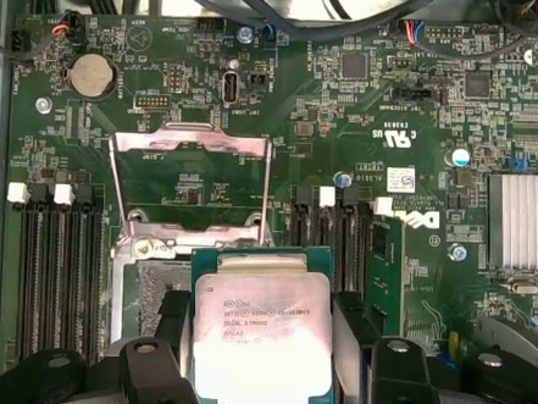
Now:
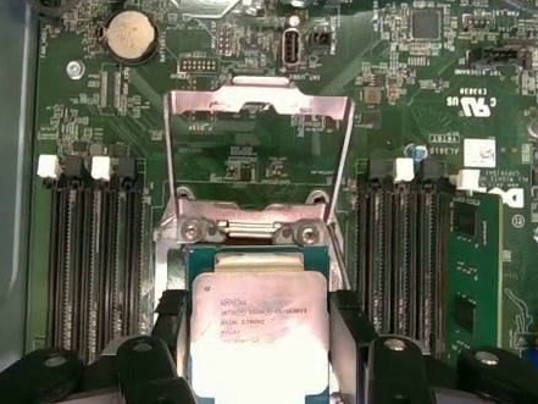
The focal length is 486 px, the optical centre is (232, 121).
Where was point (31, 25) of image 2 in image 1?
[4, 66]
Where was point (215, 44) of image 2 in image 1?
[167, 83]
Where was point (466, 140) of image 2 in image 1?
[389, 169]
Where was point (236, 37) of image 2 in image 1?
[185, 76]
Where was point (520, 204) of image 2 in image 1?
[436, 225]
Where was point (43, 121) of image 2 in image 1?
[15, 150]
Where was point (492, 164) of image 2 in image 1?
[412, 189]
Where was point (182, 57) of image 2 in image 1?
[137, 95]
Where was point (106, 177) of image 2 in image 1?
[68, 202]
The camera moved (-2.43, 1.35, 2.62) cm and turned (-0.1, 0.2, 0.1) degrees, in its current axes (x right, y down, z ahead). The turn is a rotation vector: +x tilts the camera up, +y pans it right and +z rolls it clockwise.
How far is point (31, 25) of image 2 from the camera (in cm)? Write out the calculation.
Same point in image 1: (4, 66)
Lens distortion: small
With the camera's turn undone = (4, 66) rotated by (0.1, -0.2, -0.1) degrees = (2, 65)
Disparity in y = 65 − 25 = 40 px
Pixels from centre = 65 − 121 = -56 px
Depth = (focal length × move down − pixels from centre × move ahead) ÷ disparity = (486 × 1.35 − (-56) × 2.62) ÷ 40 = (656.1 − (-146.72)) ÷ 40 = 802.82 ÷ 40 = 20.1 cm
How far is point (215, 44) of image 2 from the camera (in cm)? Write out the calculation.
Same point in image 1: (167, 83)
Lens distortion: small
With the camera's turn undone = (167, 83) rotated by (0.1, -0.2, -0.1) degrees = (165, 82)
Disparity in x = 165 − 215 = -50 px
Pixels from centre = 165 − 232 = -67 px
Depth = (focal length × move right − pixels from centre × move ahead) ÷ disparity = (486 × (-2.43) − (-67) × 2.62) ÷ (-50) = (-1180.98 − (-175.54)) ÷ (-50) = -1005.44 ÷ (-50) = 20.1 cm
